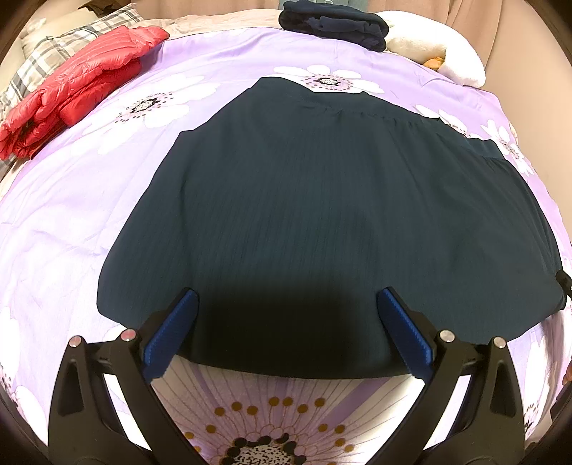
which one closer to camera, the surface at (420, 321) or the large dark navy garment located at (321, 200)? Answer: the surface at (420, 321)
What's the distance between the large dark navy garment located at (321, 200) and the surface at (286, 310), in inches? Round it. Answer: about 3 inches
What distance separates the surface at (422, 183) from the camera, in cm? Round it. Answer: about 17 centimeters
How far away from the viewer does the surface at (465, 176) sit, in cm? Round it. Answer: about 18 centimeters
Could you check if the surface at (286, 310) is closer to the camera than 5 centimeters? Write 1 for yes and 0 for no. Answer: 0
